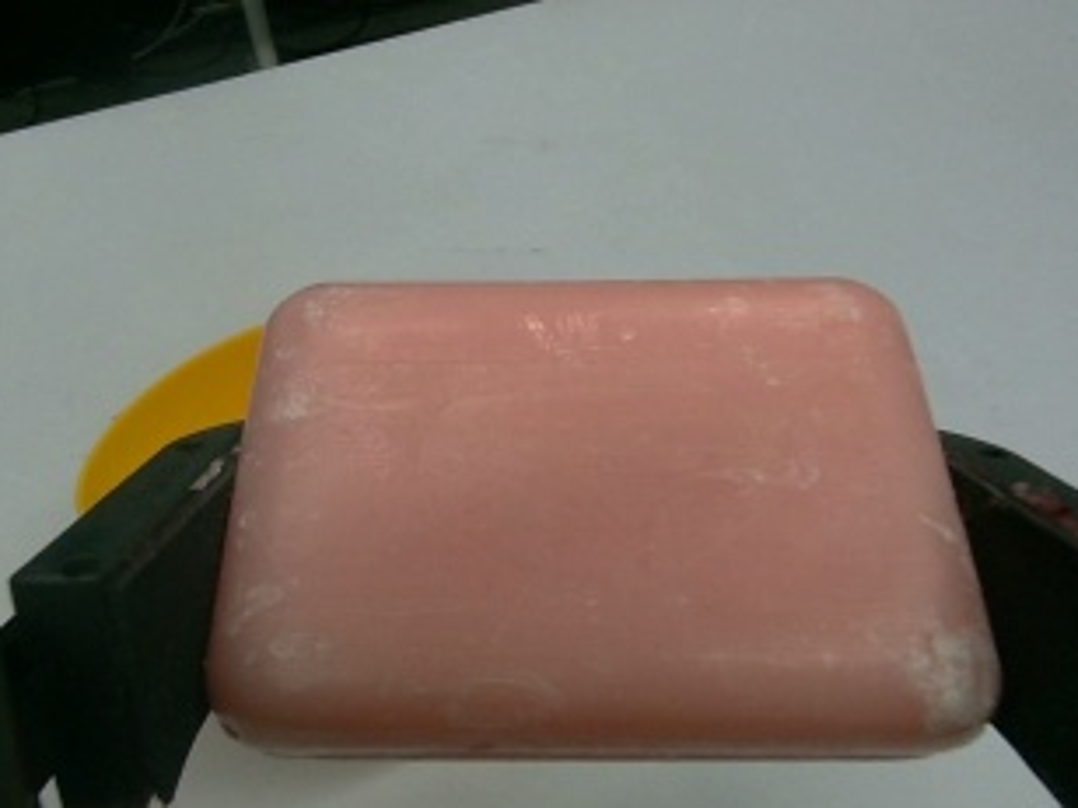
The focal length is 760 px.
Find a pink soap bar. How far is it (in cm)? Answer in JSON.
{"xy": [596, 533], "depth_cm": 7.3}
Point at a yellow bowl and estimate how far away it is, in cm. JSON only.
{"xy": [197, 397], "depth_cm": 19.2}
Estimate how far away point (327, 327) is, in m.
0.09
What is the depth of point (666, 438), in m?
0.08
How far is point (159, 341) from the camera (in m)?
0.27
